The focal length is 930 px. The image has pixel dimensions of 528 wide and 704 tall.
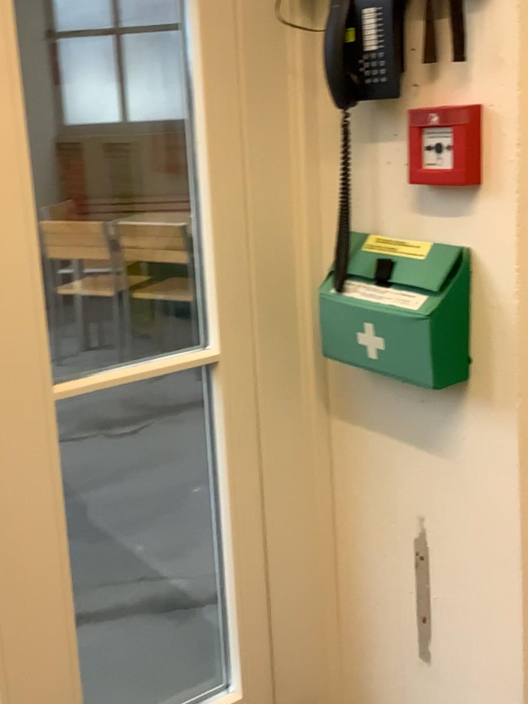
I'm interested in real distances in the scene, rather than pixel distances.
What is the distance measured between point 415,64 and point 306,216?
42 cm

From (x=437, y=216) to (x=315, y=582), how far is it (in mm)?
906

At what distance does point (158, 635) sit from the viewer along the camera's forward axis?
8.67 ft

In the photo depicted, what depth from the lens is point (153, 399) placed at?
2536 mm

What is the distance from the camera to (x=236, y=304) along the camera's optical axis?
1.89 meters

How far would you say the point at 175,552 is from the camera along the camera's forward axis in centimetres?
291

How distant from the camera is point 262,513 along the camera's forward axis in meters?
2.06

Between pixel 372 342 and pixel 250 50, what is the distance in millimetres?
621

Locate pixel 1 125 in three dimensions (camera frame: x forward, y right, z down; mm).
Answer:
(1509, -436, -376)

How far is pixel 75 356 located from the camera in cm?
298

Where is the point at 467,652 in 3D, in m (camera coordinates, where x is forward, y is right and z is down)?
(1.86, 0.39, 0.58)

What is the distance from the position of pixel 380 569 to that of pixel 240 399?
0.47m

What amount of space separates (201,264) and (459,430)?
58cm

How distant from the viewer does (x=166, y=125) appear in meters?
2.26

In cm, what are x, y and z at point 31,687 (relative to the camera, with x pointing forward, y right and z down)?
(178, -44, 63)

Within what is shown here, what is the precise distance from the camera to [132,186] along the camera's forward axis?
108 inches

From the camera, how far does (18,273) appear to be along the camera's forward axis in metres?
1.61

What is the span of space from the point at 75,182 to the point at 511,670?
185cm
